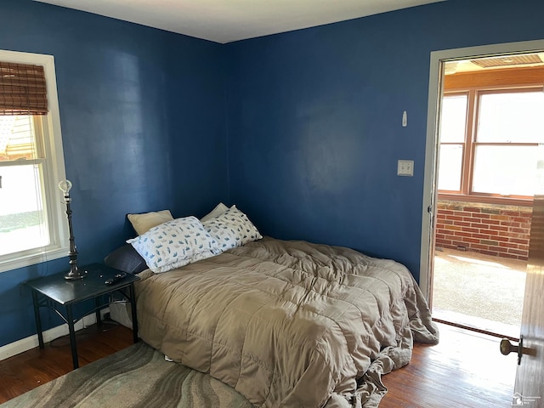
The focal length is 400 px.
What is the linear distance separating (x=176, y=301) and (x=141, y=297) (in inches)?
14.5

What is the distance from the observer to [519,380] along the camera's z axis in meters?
1.11

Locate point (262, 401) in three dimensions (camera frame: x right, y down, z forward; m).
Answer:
(-0.05, 1.07, 2.20)

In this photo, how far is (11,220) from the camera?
276 centimetres

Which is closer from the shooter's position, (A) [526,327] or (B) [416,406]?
(A) [526,327]

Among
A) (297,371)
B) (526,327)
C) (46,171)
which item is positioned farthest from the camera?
(46,171)

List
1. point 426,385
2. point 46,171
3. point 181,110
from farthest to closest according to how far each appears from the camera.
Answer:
point 181,110, point 46,171, point 426,385

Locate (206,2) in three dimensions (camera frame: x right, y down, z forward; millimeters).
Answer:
(-445, -1374, 2764)

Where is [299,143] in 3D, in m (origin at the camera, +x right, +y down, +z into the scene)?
(0.25, -0.56, 3.70)

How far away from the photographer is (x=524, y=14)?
2545 mm

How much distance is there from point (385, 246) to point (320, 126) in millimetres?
1164

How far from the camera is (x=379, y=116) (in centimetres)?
321

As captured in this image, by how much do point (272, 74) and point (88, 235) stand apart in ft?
7.02

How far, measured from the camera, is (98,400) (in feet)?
7.50

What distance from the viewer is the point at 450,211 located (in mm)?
5453

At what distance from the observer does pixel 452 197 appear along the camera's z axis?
5422 mm

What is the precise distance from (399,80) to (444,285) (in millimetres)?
2191

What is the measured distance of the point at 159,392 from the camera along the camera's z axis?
236cm

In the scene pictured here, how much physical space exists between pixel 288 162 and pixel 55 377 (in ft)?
8.10

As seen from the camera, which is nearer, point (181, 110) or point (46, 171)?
point (46, 171)

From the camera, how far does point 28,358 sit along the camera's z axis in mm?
2764

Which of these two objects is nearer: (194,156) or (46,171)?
(46,171)

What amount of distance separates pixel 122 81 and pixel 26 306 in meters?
1.83
